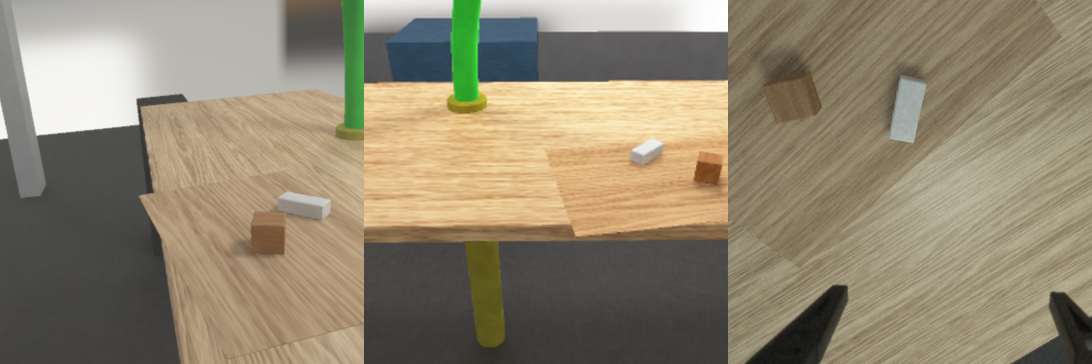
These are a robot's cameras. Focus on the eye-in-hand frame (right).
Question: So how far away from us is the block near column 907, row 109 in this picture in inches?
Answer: 15.3

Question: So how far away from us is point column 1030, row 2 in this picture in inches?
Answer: 14.5

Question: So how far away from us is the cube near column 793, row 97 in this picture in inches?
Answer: 14.3

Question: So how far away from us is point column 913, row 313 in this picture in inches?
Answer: 20.8

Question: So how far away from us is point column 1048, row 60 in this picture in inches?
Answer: 15.5

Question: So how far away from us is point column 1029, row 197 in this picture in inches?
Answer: 18.3

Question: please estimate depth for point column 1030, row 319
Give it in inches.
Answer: 21.5

